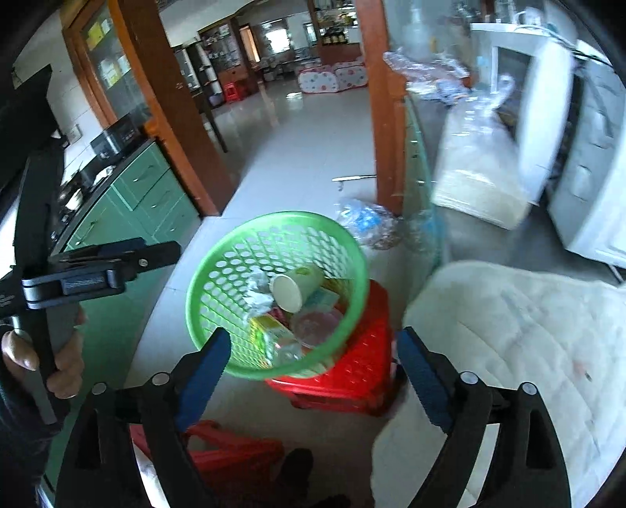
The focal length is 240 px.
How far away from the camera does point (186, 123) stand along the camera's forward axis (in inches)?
43.63

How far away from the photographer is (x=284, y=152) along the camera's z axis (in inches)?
77.55

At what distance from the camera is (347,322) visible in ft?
0.885

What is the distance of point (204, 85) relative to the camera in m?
3.547

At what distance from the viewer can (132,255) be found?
0.423ft

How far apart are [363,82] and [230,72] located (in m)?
2.703

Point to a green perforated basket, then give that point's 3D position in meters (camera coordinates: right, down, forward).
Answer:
(218,273), at (-0.161, 0.013, 0.393)

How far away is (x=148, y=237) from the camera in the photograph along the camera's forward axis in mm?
1169

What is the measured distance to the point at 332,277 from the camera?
1.478 feet

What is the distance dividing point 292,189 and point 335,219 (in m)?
0.449

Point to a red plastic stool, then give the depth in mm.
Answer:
(364, 372), 452 mm

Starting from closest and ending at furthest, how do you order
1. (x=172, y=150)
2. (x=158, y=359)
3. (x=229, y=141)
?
(x=158, y=359), (x=172, y=150), (x=229, y=141)

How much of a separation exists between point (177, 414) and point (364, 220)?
1.164 metres

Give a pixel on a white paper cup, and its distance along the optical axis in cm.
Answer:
(289, 290), 40.5 cm

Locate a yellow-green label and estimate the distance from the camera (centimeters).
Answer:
(274,337), 34.1 centimeters

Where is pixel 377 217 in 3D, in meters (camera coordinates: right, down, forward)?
(0.328, -0.245, 1.162)

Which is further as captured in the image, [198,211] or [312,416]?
[198,211]

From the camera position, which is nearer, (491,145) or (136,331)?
(491,145)

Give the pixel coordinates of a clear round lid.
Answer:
(313, 327)

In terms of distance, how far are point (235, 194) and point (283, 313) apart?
152.8 centimetres

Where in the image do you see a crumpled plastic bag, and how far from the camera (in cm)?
(367, 225), 115.5 cm

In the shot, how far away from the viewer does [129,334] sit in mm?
1069

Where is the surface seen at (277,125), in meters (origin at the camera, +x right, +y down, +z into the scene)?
(-0.406, -1.665, 2.474)
